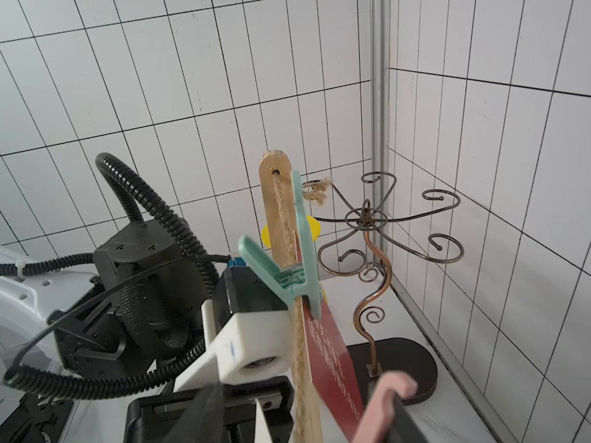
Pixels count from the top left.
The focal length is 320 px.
The picture puts the surface at [196, 17] at a depth of twenty-three inches.
The distance from the camera to the surface at [214, 70] exceeds that to the pink peg near [373, 426] by twenty-one inches.
In camera coordinates, the surface at [384, 314] has a depth of twenty-eight inches.
Measured point to point, the surface at [34, 78] and the pink peg near [373, 426] are twenty-nine inches apart.
Out of the surface at [127, 45] and the surface at [168, 275], closest to the camera is the surface at [168, 275].
The surface at [154, 117] has a depth from the camera of twenty-five inches.
